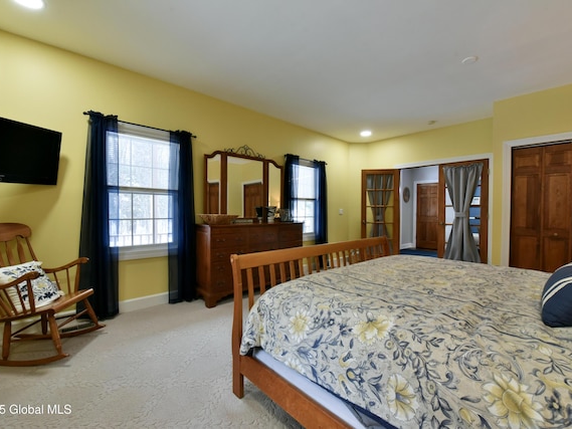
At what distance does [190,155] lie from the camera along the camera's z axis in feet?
11.0

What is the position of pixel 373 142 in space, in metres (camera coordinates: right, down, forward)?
(1.92, -1.58, 5.71)

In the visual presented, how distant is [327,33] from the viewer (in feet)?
7.51

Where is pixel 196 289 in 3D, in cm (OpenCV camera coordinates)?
(-116, 98, 346)

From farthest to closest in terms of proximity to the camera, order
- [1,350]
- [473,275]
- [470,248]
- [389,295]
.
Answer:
1. [470,248]
2. [1,350]
3. [473,275]
4. [389,295]

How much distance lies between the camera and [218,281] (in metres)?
3.27

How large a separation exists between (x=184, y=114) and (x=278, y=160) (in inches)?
65.1

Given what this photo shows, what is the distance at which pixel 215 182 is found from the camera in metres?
3.66

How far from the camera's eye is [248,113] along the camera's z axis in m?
4.08

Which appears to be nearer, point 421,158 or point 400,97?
point 400,97

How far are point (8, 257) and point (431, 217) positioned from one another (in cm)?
827

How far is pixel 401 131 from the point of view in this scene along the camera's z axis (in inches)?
195

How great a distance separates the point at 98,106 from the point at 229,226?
189 centimetres

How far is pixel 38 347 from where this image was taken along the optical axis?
2.25 metres

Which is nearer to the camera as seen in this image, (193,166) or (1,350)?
(1,350)

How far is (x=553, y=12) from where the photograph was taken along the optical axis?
6.47 ft

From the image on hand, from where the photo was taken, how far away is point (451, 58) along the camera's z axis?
262 cm

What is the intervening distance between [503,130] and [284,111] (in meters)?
3.08

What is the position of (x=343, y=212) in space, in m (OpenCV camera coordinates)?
(1.25, -0.05, 5.70)

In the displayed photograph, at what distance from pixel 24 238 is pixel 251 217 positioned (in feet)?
8.10

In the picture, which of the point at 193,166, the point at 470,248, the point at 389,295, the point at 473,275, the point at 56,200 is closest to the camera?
the point at 389,295

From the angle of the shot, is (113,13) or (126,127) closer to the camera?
(113,13)

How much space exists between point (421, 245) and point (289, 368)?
7.30 m
